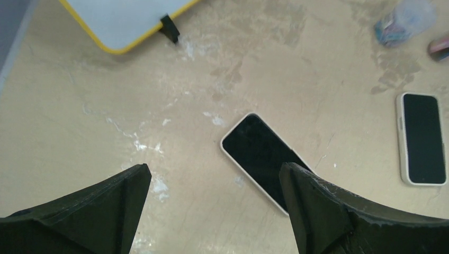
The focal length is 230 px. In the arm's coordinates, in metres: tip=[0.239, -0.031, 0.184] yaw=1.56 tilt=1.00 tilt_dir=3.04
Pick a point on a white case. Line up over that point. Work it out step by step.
White case: pixel (400, 99)
Spot straight below the gripper: (204, 167)
Error right in the picture ≈ 0.319 m
Error up in the picture ≈ 0.110 m
Picture right, in the arm's axes = (cos(yaw), sin(yaw)) = (cos(1.56), sin(1.56)) = (0.011, 1.000)
Picture up, in the arm's axes = (-sin(yaw), cos(yaw)) = (-1.000, 0.011)
Move = error right × picture right + error up × picture up = 0.319 × (0.011, 1.000) + 0.110 × (-1.000, 0.011) = (-0.106, 0.320) m
Goal = tip + move = (0.239, -0.031) + (-0.106, 0.320) = (0.133, 0.289) m
Length of the move = √((-0.106)² + 0.320²) = 0.337 m
Lined up before the move (within 0.02 m)? 0.337 ≥ 0.02, so no
